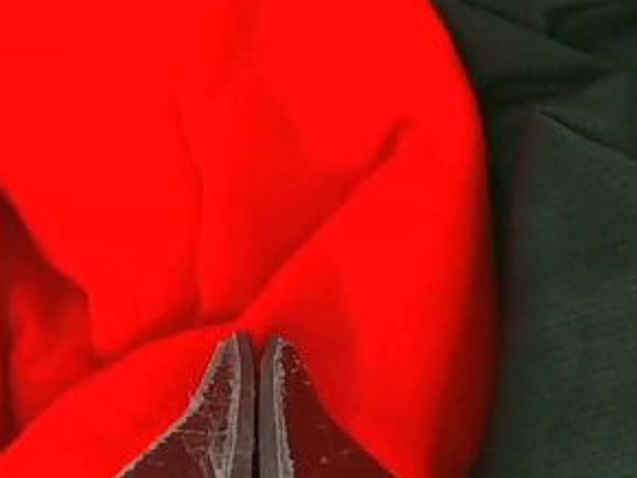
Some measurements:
**What's the distance from my viewpoint to pixel x=248, y=139? Measure in centimeters. Reply in plain English.**
About 15.5 centimetres.

**From where this photo was taken, how far away is pixel x=578, y=110? Measure in centimeters. Reply in plain English.**
Around 14.3 centimetres.

**What is the distance between the camera and pixel x=399, y=323? Measure in centimeters. Reply in plain English.**
Maybe 14.7 centimetres.

**Next, the distance between pixel x=583, y=180 and pixel x=248, y=139. Measure in centimeters. Reply in plain English.**
About 5.8 centimetres, straight-line.

**What distance separates pixel x=583, y=180 from the camera? Measure in centimeters. Reply in plain English.**
Approximately 14.0 centimetres.

**Please tell me the depth of pixel x=476, y=36 as seen from the camera. Measure in centimeters. Reply in plain English.**
About 15.8 centimetres.

